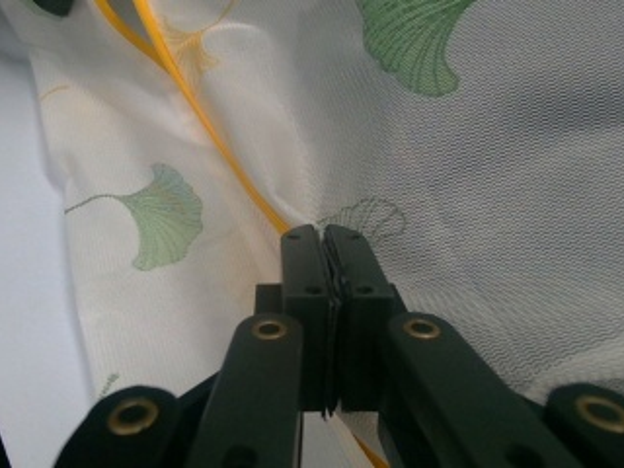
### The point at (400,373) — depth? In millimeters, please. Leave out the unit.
66

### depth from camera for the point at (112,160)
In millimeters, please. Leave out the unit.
207

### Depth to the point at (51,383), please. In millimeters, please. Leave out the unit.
149

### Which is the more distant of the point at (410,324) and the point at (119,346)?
point at (119,346)

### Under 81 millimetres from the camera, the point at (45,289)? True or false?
false

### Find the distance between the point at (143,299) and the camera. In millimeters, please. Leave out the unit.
171

